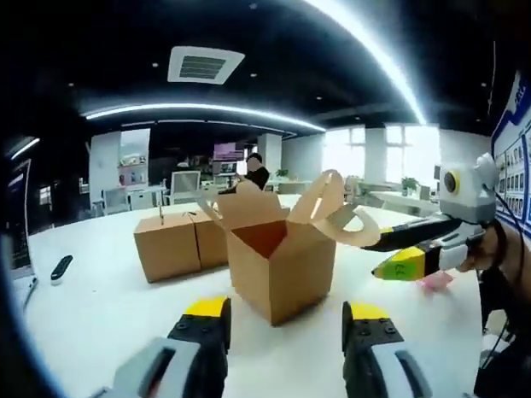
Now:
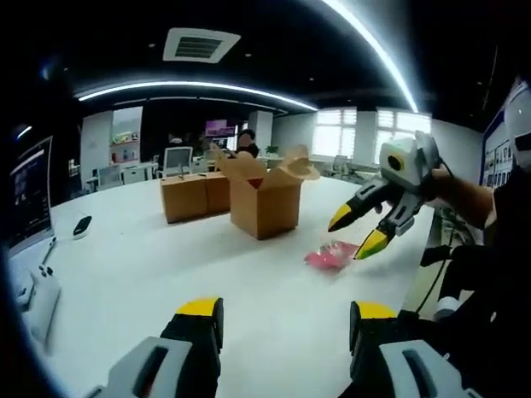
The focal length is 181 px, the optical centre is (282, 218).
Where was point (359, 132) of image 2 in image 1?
[369, 150]
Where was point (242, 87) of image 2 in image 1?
[249, 109]
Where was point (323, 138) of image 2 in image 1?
[333, 159]
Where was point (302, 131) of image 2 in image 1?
[312, 153]
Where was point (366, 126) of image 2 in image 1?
[375, 144]
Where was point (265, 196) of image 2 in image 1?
[281, 264]
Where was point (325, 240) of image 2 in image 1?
hidden
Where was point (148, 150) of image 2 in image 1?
[157, 173]
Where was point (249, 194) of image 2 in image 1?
[257, 264]
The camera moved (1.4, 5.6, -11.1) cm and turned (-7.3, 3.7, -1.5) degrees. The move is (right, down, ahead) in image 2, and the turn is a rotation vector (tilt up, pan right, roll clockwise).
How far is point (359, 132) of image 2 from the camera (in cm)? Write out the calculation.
Same point in image 1: (369, 150)
Lens distortion: too large to triangulate
Depth ≈ 408.6 cm
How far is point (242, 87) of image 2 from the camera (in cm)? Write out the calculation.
Same point in image 1: (249, 109)
Lens distortion: too large to triangulate
Depth ≈ 322.6 cm
